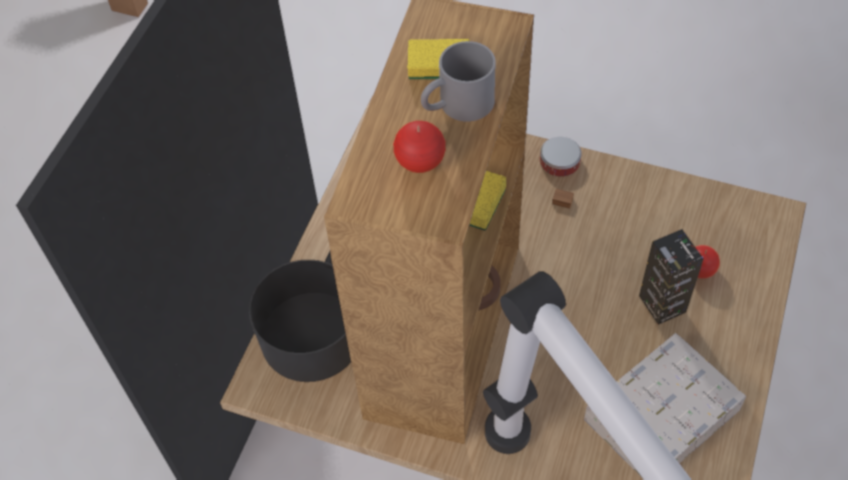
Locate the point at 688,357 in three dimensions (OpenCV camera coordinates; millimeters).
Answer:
(474, 211, 1983)

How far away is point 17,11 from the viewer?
3759 mm

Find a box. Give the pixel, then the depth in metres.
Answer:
[676, 398], 1.939 metres

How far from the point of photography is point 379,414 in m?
1.96

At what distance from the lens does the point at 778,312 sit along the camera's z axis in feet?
6.87

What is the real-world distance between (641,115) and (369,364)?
1870mm

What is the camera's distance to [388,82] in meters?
1.60

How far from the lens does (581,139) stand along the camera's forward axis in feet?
11.04

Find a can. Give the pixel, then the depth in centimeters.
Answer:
[560,156], 227.5 centimeters

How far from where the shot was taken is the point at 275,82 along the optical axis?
2.40 m

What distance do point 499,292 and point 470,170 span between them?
2.155ft

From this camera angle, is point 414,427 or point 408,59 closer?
point 408,59

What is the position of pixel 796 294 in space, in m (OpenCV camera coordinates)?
(1.023, 0.150, 3.039)

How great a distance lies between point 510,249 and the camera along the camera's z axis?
7.177 ft

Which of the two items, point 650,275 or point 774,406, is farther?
point 774,406

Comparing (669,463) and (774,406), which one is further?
(774,406)

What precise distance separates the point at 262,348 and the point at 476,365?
39.4 centimetres

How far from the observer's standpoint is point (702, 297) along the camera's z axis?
2.12 metres

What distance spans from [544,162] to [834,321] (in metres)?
1.18
